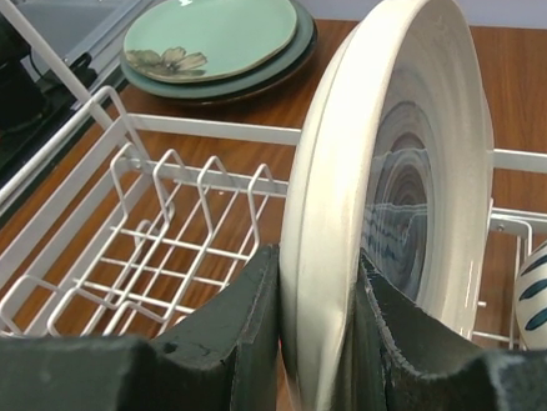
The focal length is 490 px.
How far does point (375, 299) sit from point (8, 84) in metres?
0.538

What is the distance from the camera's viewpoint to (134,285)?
1.318ft

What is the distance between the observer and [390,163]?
0.186 meters

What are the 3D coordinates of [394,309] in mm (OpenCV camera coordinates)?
(23, 20, 92)

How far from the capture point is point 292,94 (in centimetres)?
53.4

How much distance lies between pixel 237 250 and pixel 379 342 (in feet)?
1.091

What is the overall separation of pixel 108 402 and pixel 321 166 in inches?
3.37

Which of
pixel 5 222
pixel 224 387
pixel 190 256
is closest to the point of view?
pixel 224 387

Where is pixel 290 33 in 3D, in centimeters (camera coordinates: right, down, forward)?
(1.9, -18.6, 52.5)

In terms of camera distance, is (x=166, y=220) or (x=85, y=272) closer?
(x=85, y=272)

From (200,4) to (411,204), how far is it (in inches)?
19.01

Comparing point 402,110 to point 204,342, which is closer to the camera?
point 204,342

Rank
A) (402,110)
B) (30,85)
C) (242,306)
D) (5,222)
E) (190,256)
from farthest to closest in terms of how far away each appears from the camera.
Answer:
(30,85), (5,222), (190,256), (402,110), (242,306)

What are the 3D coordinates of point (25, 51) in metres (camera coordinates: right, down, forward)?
(-0.248, -0.155, 0.512)

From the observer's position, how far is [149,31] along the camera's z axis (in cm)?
58.1

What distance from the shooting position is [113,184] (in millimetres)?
404

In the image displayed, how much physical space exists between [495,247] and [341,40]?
1.110 ft

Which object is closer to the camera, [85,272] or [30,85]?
[85,272]

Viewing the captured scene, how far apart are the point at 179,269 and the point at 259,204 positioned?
88 mm

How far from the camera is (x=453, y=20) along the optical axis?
0.588 feet

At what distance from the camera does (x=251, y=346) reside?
84 mm

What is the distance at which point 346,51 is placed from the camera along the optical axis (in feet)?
0.433

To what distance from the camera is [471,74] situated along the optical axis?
21.3 centimetres
